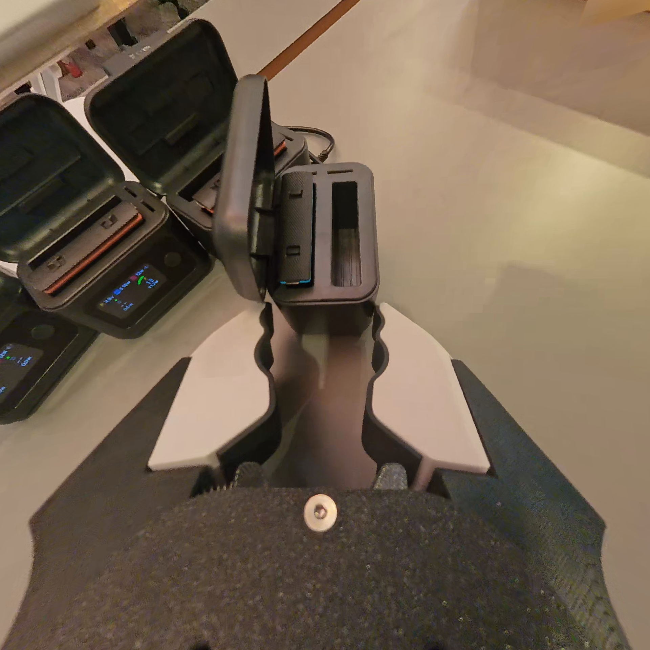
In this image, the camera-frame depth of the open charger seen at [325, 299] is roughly 0.11m.
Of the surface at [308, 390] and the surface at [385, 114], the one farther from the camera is the surface at [385, 114].
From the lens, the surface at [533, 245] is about 0.16m away.
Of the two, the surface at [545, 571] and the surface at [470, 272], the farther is the surface at [470, 272].
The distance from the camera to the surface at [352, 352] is 0.15m.
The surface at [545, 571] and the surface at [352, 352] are 0.11m apart.
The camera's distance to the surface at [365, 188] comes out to 0.13m.
